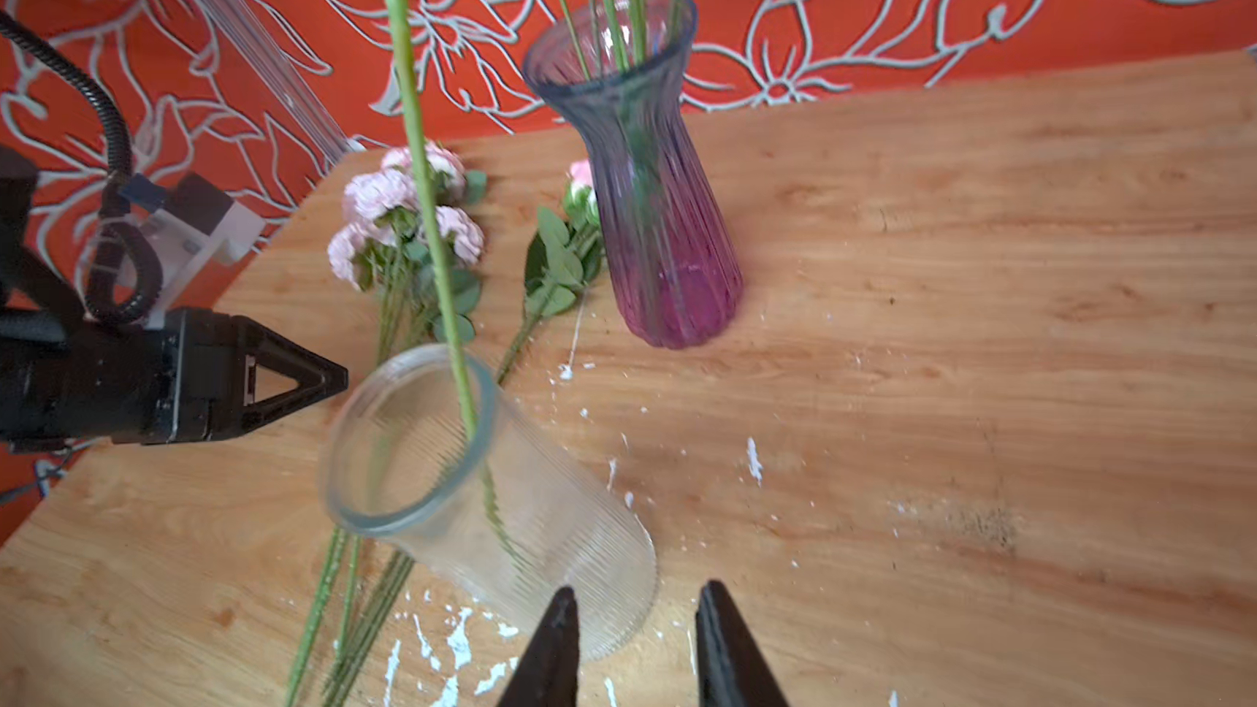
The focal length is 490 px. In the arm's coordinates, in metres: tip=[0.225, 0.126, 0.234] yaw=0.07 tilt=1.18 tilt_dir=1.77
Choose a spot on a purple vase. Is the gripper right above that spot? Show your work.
Purple vase: at (678, 285)
Where the gripper would land: (759, 704)
Offset right in the picture ≈ -0.014 m
Offset up in the picture ≈ 0.226 m
Picture right, in the arm's axes = (cos(yaw), sin(yaw)) = (cos(0.07), sin(0.07)) = (0.998, 0.070)
Picture up, in the arm's axes = (-sin(yaw), cos(yaw)) = (-0.070, 0.998)
Move = offset right × picture right + offset up × picture up = -0.014 × (0.998, 0.070) + 0.226 × (-0.070, 0.998) = (-0.030, 0.225) m
New position = tip + move = (0.225, 0.126) + (-0.030, 0.225) = (0.195, 0.351) m
Length of the move = √((-0.030)² + 0.225²) = 0.227 m
Lined up (within 0.02 m)? 0.227 ≥ 0.02, so no
